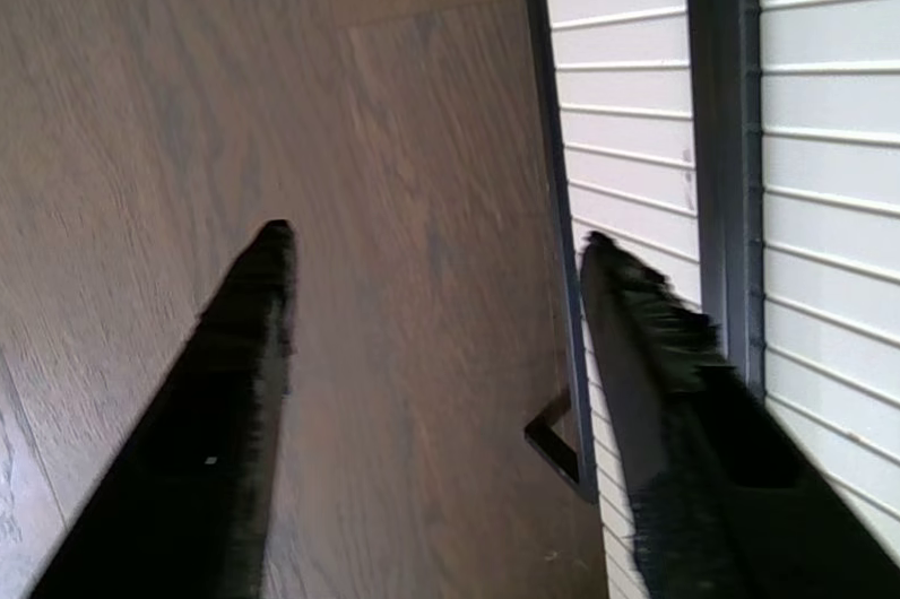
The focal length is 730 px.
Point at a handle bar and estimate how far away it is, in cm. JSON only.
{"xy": [723, 110], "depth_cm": 26.4}
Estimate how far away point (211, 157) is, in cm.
48.3
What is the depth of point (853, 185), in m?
0.233
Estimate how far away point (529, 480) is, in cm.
62.4
